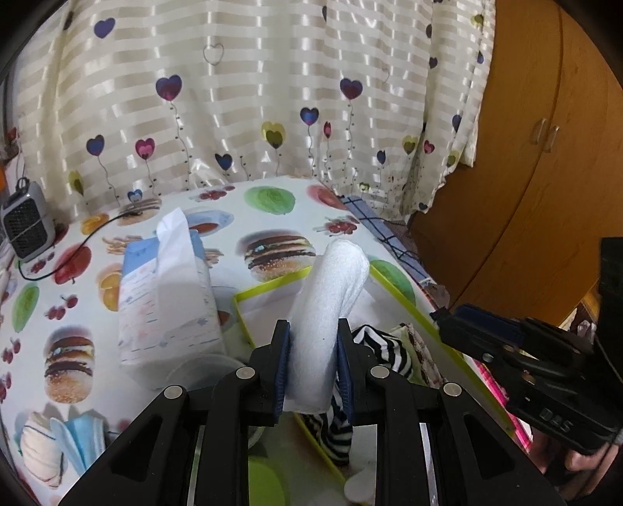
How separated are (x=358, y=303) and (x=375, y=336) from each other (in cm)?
10.0

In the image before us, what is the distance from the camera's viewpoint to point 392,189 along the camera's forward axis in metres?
0.83

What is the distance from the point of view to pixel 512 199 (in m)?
0.58

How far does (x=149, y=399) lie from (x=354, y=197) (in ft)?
2.46

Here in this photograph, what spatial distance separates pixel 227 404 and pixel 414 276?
609 millimetres

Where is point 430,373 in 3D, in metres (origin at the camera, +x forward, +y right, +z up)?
(0.160, 0.095, -0.087)

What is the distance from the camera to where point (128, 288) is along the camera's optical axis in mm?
161

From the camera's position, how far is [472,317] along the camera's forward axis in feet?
0.47

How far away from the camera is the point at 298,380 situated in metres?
0.09

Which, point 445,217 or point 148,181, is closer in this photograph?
point 148,181

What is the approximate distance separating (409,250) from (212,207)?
56.6cm

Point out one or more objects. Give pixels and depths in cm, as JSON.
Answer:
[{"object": "rolled white towel", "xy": [327, 311], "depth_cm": 11.0}]

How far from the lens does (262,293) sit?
0.23m

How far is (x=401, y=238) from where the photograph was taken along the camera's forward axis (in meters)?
0.73

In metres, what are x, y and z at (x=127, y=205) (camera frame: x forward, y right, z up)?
(0.359, -0.358, 0.115)

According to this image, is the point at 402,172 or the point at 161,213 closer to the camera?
the point at 161,213

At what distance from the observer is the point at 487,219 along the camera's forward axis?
693mm

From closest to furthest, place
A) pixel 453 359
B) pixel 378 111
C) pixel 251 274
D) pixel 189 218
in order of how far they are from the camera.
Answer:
pixel 453 359 < pixel 251 274 < pixel 189 218 < pixel 378 111
